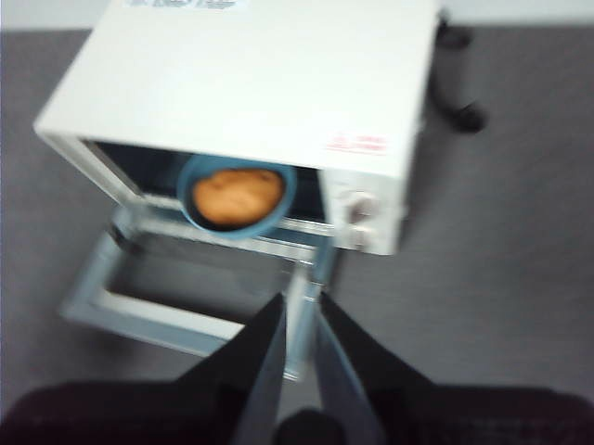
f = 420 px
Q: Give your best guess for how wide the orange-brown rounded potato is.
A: 5.6 centimeters
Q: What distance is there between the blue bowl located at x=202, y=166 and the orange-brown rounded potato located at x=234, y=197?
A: 5.3 centimeters
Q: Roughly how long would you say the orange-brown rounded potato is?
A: 8.9 centimeters
